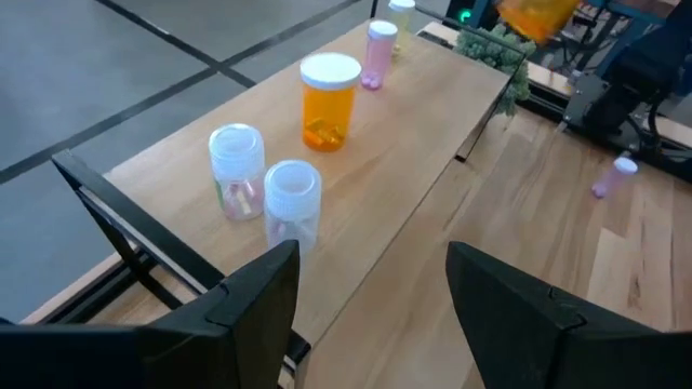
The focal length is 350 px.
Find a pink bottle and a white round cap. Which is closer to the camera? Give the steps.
Pink bottle: at (623, 169), depth ≈ 48.2 cm
White round cap: at (330, 69), depth ≈ 25.9 cm
Compare the depths: 25.9 < 48.2
Answer: white round cap
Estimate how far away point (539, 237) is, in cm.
46.5
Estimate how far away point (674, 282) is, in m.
0.445
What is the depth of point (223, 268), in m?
0.224
